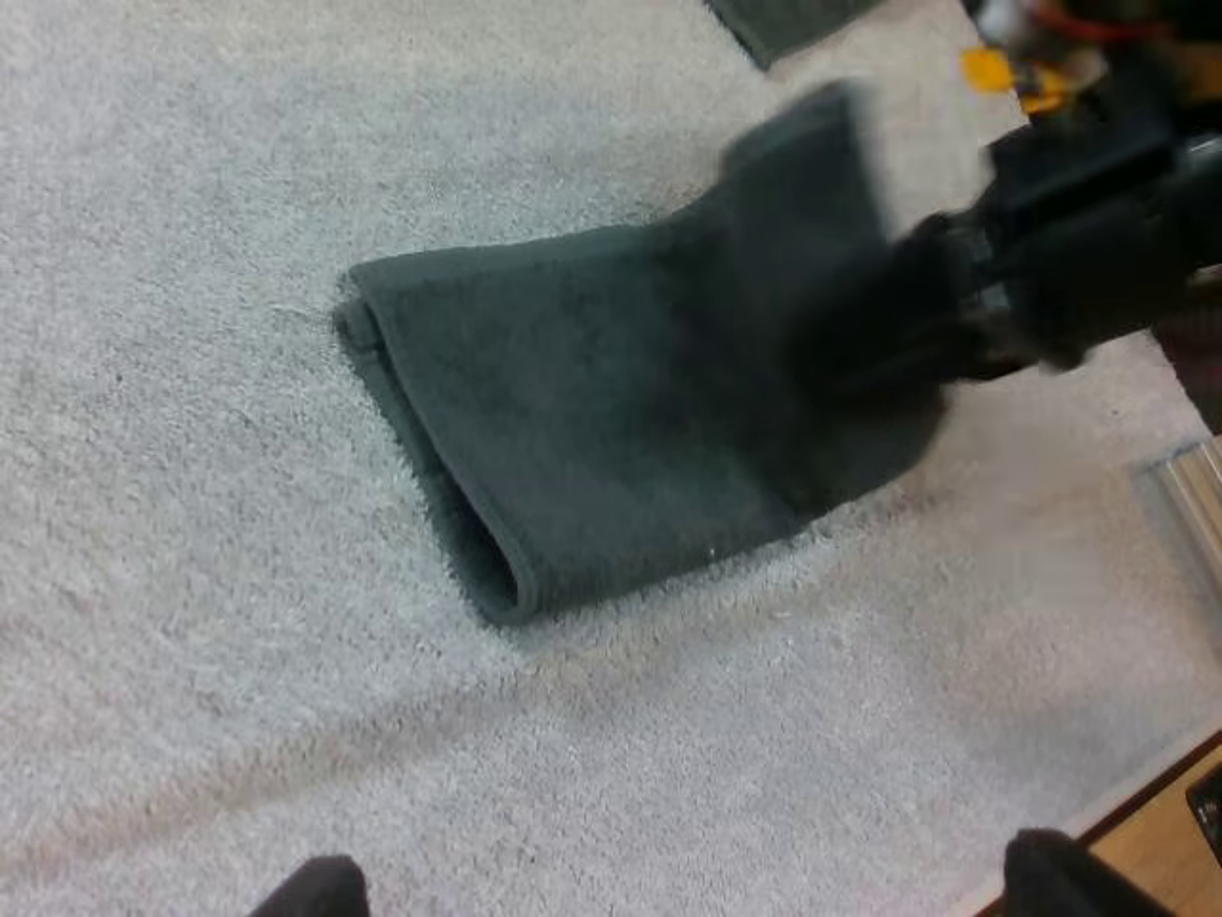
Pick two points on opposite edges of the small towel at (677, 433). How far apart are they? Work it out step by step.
Actual size ≈ 13.7 cm
Edges: (601, 229), (724, 556)
Size in the image = √((724 - 601)² + (556 - 229)²) = 349 px
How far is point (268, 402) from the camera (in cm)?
35.9
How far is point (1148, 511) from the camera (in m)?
0.554
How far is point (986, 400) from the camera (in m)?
0.525
